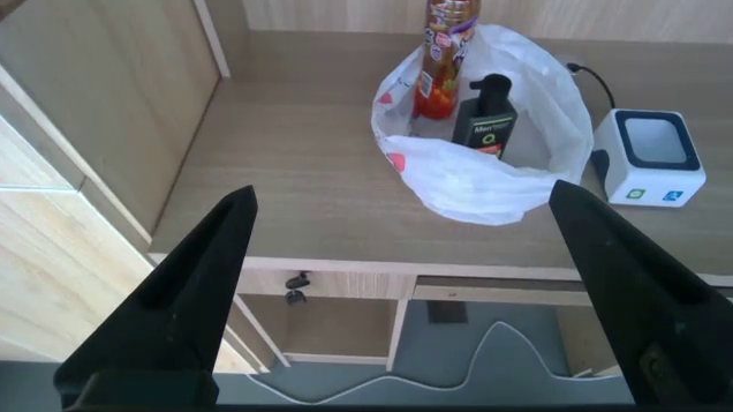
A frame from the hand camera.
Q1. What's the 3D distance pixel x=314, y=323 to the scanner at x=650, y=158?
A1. roughly 76.5 cm

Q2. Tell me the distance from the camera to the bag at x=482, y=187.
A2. roughly 41.8 cm

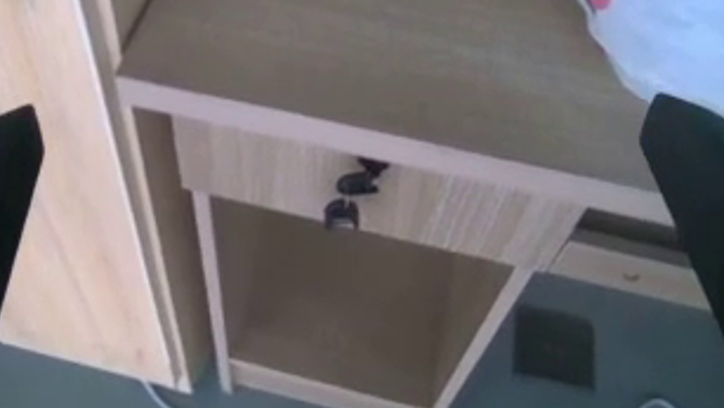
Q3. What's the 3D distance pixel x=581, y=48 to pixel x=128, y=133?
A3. roughly 32.1 cm

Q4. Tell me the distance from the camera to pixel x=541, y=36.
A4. roughly 54.7 cm

